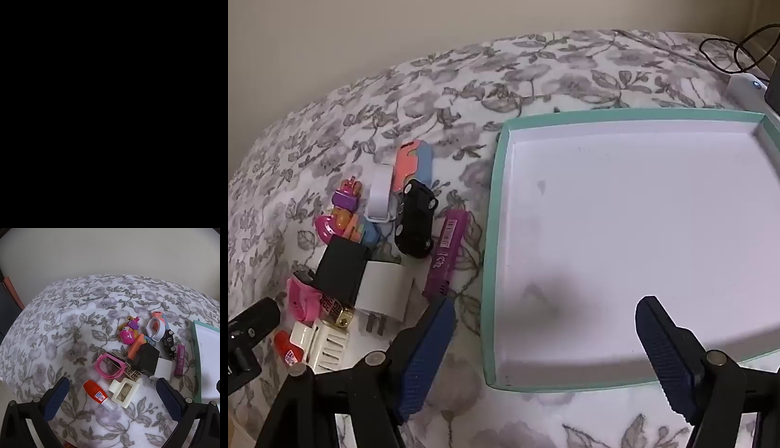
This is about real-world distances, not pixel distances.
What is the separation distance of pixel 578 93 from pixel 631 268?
0.737 feet

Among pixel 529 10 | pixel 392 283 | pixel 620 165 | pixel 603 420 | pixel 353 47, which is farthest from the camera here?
pixel 353 47

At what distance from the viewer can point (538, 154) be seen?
27.3 cm

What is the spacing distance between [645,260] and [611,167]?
0.095 m

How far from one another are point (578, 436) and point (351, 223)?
0.265m

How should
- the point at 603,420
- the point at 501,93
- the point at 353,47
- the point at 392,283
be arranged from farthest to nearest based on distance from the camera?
the point at 353,47 → the point at 501,93 → the point at 392,283 → the point at 603,420

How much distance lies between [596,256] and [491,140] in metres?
0.172

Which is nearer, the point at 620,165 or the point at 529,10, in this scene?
the point at 620,165

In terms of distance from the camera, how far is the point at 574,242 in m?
0.215

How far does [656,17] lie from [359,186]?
579 mm

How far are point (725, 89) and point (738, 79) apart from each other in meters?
0.028

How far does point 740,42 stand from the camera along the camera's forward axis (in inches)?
14.54

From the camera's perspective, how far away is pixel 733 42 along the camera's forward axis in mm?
342

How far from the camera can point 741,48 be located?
33.0 centimetres

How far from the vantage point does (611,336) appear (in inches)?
6.76

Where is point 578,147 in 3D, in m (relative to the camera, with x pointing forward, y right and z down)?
(0.265, 0.071, -0.075)

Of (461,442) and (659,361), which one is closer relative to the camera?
(659,361)

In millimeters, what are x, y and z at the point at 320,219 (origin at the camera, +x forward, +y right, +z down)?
(256, -191, -5)

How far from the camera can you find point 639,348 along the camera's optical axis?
0.162m

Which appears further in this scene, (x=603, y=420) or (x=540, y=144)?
(x=540, y=144)

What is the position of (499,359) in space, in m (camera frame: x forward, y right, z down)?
(0.182, -0.005, 0.091)

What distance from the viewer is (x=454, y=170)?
0.960 ft

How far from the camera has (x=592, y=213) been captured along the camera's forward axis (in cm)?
22.4
